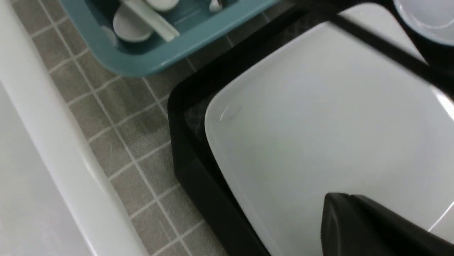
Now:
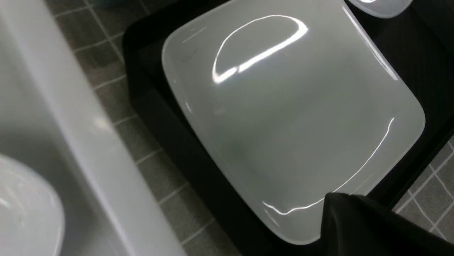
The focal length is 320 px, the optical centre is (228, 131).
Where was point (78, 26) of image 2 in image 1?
[129, 92]
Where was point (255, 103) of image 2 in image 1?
[305, 162]
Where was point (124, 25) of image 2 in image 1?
[172, 86]
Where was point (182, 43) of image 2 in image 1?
[228, 104]
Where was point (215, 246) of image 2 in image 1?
out of view
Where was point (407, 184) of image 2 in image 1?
out of view
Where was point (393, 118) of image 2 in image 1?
out of view
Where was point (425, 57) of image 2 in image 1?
out of view
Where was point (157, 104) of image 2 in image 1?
[203, 171]
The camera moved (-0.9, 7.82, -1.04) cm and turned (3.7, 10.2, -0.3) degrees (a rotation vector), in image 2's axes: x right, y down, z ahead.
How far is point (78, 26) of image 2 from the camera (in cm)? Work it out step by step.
In image 1: (129, 92)
Lens distortion: small
Corrected for the turn = (129, 92) rotated by (-3.7, -10.2, 0.3) degrees = (63, 110)
Parallax in y = 110 − 26 = 84 px
Pixels from centre = 110 − 131 = -21 px
Depth = (focal length × move down − pixels from centre × move ahead) / parallax = (320 × 7.82 − (-21) × (-1.04)) / 84 = (2502.4 − 21.84) / 84 = 2480.56 / 84 = 29.5 cm
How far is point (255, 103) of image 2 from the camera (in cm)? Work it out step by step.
In image 1: (305, 162)
Lens distortion: small
Corrected for the turn = (305, 162) rotated by (-3.7, -10.2, 0.3) degrees = (247, 182)
Parallax in y = 182 − 103 = 79 px
Pixels from centre = 182 − 131 = 51 px
Depth = (focal length × move down − pixels from centre × move ahead) / parallax = (320 × 7.82 − 51 × (-1.04)) / 79 = (2502.4 − (-53.04)) / 79 = 2555.44 / 79 = 32.3 cm
